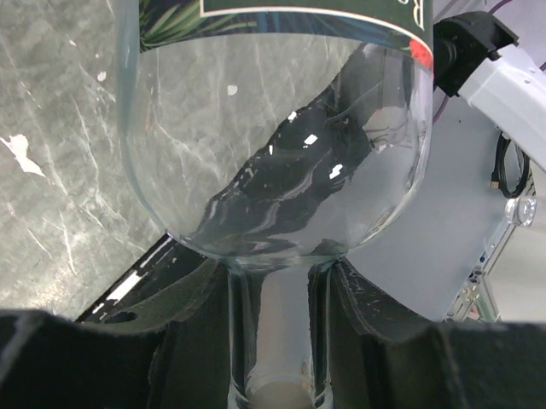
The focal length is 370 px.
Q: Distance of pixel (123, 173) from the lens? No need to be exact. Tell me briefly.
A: 32 centimetres or so.
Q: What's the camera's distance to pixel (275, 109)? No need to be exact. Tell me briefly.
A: Approximately 9 centimetres.
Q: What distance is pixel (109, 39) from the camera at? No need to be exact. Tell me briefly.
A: Roughly 30 centimetres from the viewpoint.
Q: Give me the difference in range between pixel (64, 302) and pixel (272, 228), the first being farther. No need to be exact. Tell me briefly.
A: Around 22 centimetres deeper.
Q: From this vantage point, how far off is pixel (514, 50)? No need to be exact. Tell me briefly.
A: Looks like 35 centimetres.
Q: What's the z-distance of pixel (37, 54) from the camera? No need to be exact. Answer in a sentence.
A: I'd estimate 28 centimetres.
